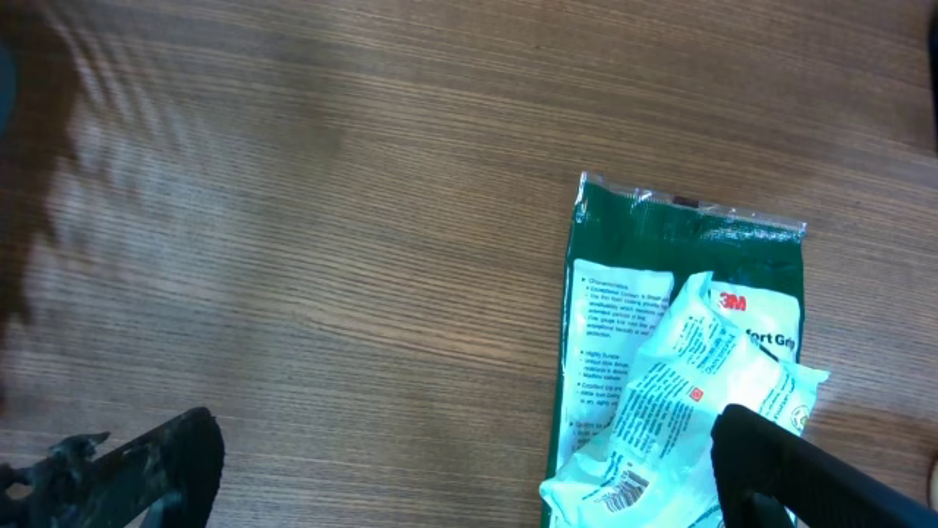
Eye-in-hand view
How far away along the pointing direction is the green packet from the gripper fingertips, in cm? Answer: 16.0 cm
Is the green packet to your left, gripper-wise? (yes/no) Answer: No
